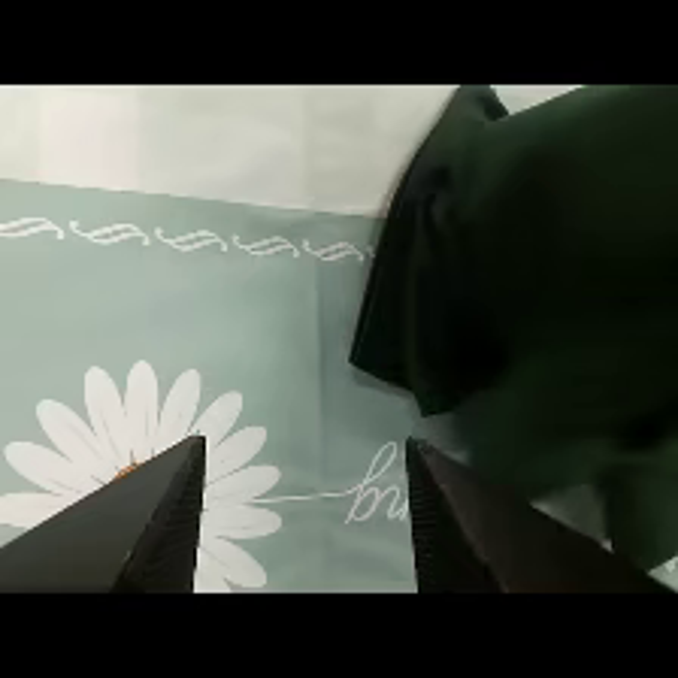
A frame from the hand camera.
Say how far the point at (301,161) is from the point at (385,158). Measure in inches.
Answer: 1.8 inches
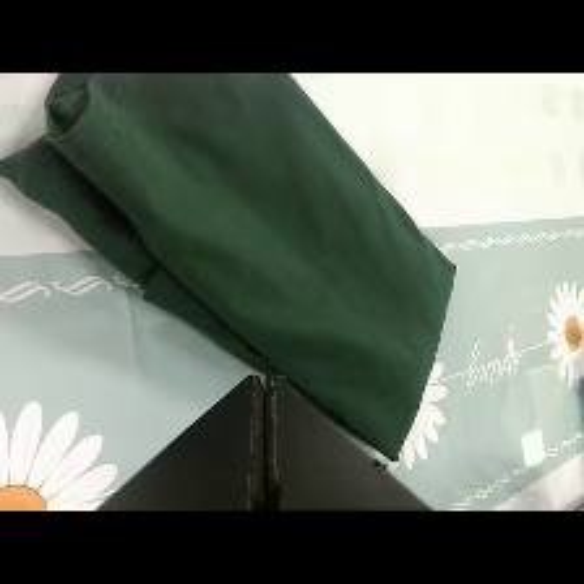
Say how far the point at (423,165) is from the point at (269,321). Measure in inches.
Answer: 9.4 inches
